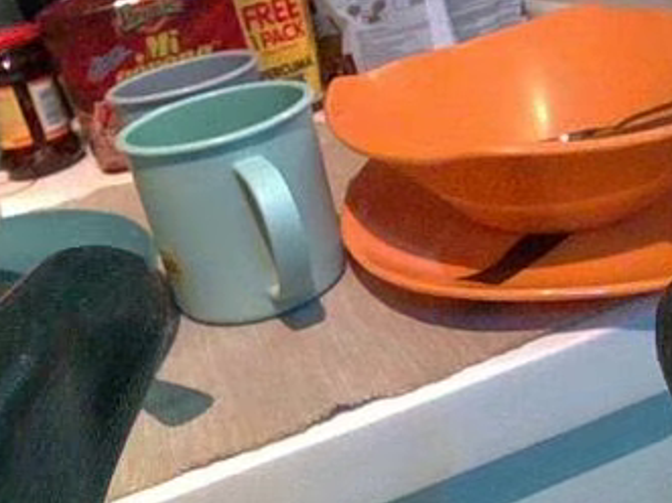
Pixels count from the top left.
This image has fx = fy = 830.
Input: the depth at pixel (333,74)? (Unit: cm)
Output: I'd estimate 60.8 centimeters.
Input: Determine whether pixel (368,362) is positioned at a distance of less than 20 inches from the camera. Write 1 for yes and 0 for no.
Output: 1
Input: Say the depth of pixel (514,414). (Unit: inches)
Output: It's roughly 11.0 inches from the lens.
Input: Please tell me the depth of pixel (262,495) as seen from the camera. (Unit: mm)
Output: It's roughly 261 millimeters from the lens.
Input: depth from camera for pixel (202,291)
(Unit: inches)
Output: The depth is 13.0 inches.
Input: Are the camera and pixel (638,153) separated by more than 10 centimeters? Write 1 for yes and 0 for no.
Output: 1
